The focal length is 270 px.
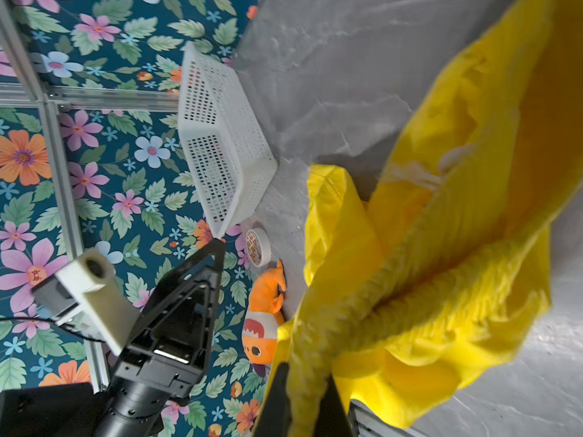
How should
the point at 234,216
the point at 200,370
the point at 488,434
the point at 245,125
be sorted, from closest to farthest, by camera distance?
the point at 200,370 → the point at 488,434 → the point at 245,125 → the point at 234,216

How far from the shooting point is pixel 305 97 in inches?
18.19

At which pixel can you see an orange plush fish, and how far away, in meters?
(264, 317), 0.625 meters

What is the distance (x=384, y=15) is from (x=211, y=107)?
1.717 ft

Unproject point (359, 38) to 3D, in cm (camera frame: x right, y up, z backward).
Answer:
(8.9, 22.0, -35.3)

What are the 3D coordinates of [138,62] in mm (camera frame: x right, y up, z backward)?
(-354, 341, -648)

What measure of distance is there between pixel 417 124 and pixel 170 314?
11.06 inches

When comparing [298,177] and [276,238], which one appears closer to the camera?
[298,177]

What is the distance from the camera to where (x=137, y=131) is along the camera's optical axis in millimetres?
778

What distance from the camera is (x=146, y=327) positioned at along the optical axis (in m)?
0.214

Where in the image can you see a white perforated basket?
(222, 144)

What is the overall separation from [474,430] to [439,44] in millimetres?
406

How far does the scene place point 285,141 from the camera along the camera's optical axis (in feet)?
1.753

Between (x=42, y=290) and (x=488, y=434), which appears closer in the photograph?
(x=42, y=290)

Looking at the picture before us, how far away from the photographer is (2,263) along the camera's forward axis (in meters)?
0.604

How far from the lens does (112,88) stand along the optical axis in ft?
2.359

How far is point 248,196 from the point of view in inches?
22.54

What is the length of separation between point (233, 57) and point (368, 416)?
2.489 ft

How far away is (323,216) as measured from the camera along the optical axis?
39.9 centimetres
